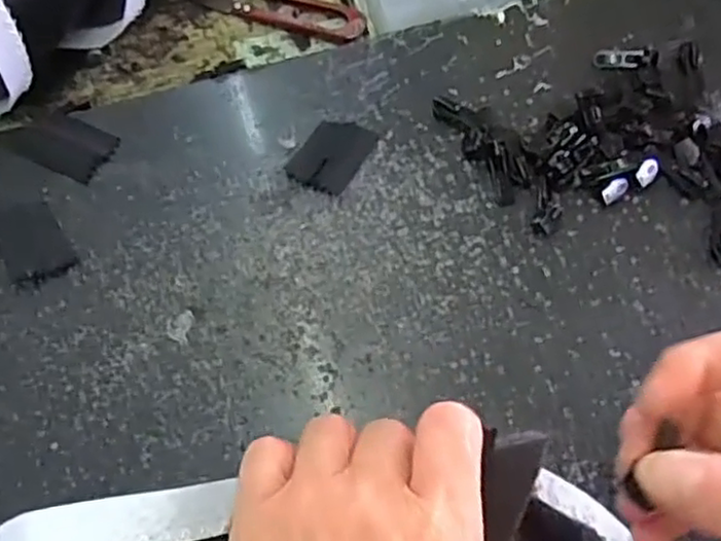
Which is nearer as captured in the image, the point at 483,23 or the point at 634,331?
the point at 634,331

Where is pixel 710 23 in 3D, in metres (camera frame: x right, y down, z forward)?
(0.169, -0.120, 0.343)

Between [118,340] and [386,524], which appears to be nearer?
[386,524]

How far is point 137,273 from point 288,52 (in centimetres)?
15.6

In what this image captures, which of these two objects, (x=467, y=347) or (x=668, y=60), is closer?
(x=467, y=347)

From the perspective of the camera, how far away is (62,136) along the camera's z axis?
327mm

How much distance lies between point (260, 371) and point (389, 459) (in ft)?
0.298

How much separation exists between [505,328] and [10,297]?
210 mm

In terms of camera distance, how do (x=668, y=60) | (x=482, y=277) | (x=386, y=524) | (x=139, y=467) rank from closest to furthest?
(x=386, y=524) < (x=139, y=467) < (x=482, y=277) < (x=668, y=60)

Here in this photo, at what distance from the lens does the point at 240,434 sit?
0.273 m

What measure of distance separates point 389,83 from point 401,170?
0.049 metres

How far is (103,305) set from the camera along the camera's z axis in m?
0.294

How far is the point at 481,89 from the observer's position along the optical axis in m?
0.335

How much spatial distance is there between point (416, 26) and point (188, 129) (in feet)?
0.409

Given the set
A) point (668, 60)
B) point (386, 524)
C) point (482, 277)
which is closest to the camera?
point (386, 524)

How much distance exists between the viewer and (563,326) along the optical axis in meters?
0.287

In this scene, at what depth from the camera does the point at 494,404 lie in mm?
276

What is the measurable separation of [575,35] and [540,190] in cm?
9.1

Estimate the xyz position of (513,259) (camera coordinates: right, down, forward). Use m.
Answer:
(0.065, -0.005, 0.300)

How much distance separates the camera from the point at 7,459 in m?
0.269

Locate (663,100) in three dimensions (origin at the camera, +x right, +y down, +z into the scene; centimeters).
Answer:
(13.8, -7.8, 32.3)

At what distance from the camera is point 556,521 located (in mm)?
245

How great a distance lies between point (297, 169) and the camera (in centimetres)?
31.7
